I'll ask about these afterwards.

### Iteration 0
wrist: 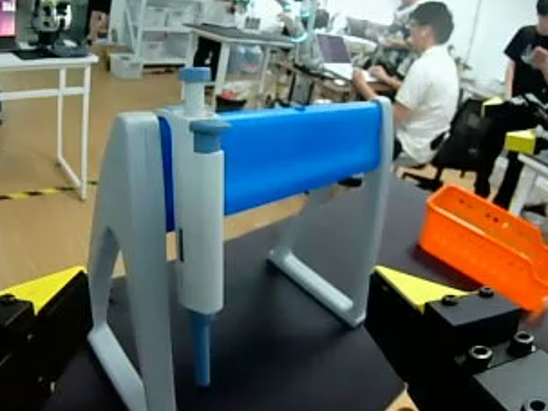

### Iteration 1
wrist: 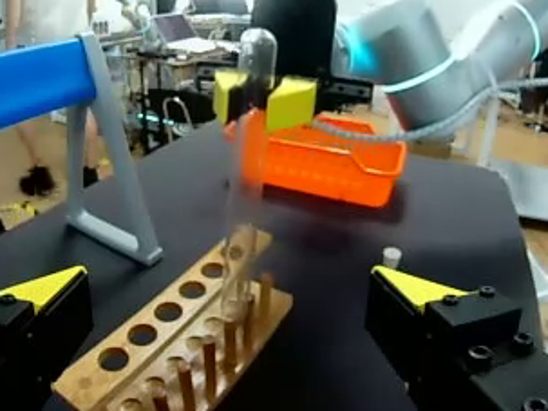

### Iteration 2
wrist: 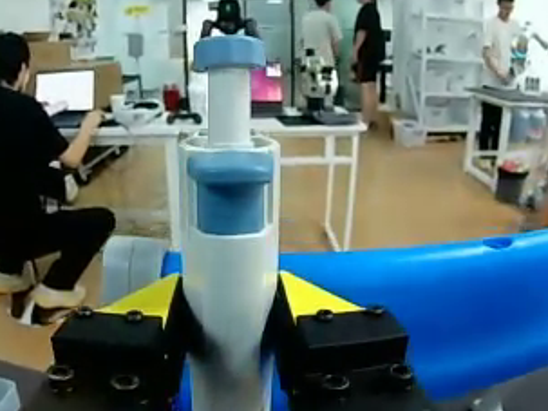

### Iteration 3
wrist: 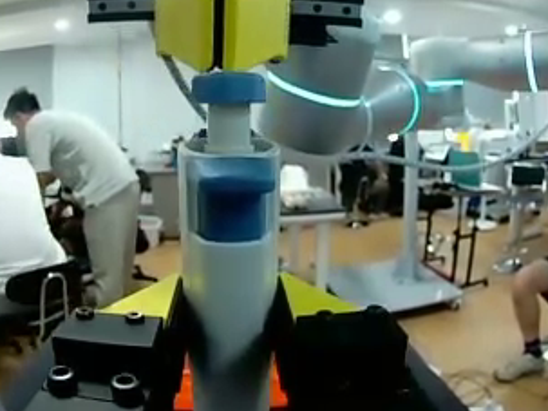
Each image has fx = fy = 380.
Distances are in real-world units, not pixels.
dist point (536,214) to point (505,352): 313.9 cm
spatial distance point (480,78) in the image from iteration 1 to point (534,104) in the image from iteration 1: 443.0 cm
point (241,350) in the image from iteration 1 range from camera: 33.5 cm
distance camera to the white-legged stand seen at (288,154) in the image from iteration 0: 29.2 cm
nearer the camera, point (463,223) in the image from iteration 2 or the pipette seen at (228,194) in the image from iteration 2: The pipette seen at (228,194) in the image from iteration 2
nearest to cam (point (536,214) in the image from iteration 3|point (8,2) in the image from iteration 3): Point (8,2) in the image from iteration 3
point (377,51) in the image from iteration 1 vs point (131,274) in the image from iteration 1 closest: Point (377,51) in the image from iteration 1
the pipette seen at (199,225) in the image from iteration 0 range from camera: 21.3 cm
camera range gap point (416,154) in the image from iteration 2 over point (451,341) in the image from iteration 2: 353.3 cm
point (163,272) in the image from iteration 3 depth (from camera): 305.3 cm
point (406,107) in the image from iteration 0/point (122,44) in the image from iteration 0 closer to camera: Point (406,107) in the image from iteration 0
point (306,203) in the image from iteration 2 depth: 266.6 cm
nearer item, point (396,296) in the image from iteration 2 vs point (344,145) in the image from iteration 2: Point (396,296) in the image from iteration 2
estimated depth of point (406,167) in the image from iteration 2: 335.1 cm
